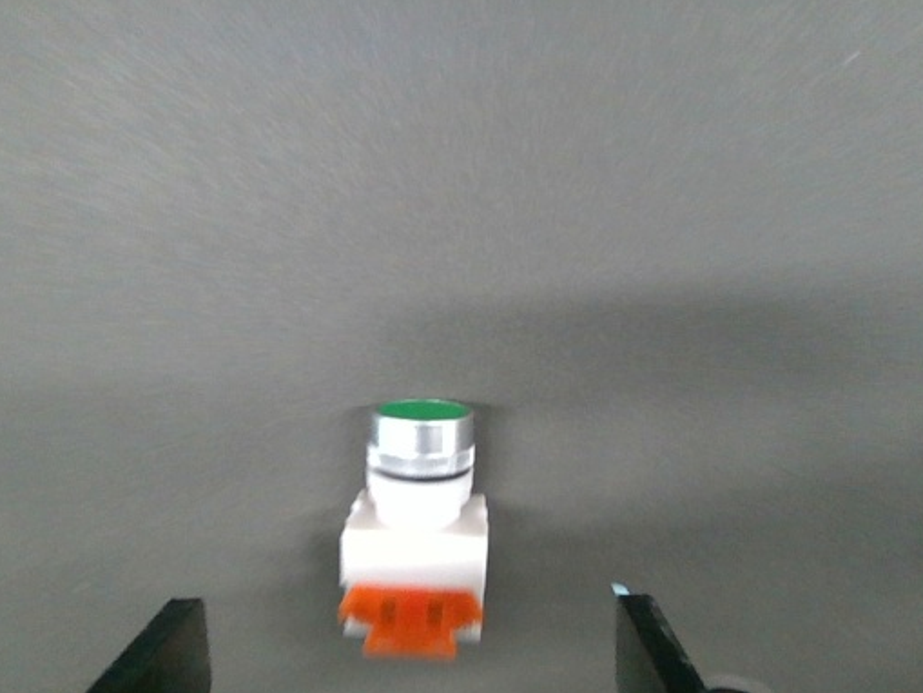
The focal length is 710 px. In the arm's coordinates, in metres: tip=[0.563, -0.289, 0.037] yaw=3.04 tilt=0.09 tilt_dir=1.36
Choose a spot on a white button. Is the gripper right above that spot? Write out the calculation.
White button: at (414, 525)
Where the gripper would land: (420, 603)
Gap right in the image ≈ -0.001 m
Gap up in the image ≈ 0.020 m
Image right, in the arm's axes = (cos(yaw), sin(yaw)) = (cos(3.04), sin(3.04)) = (-0.995, 0.101)
Image up, in the arm's axes = (-sin(yaw), cos(yaw)) = (-0.101, -0.995)
Move = gap right × image right + gap up × image up = -0.001 × (-0.995, 0.101) + 0.020 × (-0.101, -0.995) = (-0.001, -0.020) m
New position = tip + move = (0.563, -0.289) + (-0.001, -0.020) = (0.562, -0.309) m
Distance to move = √((-0.001)² + (-0.020)²) = 0.02002 m
Lined up (within 0.02 m)? 0.02002 ≥ 0.02, so no
